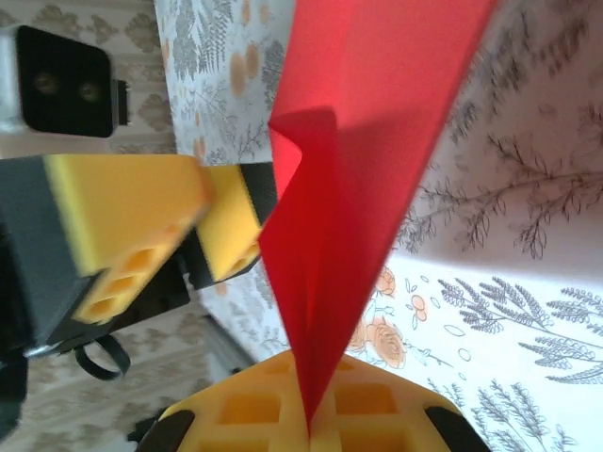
(1) Camera-to-spot at pixel (217, 173) range, in m?
Solution: 0.158
(2) Camera-to-spot at pixel (384, 395) range, in m?
Solution: 0.070
(3) Camera-to-spot at pixel (292, 411) range, in m?
Solution: 0.063
(4) Camera-to-spot at pixel (142, 375) range, in m?
Solution: 0.697
(5) Camera-to-spot at pixel (93, 308) range, in m?
Solution: 0.112
(6) Camera-to-spot at pixel (183, 344) range, in m?
Solution: 0.729
(7) What's the z-distance of the spot at pixel (573, 218) from the camera, in m?
Solution: 0.116
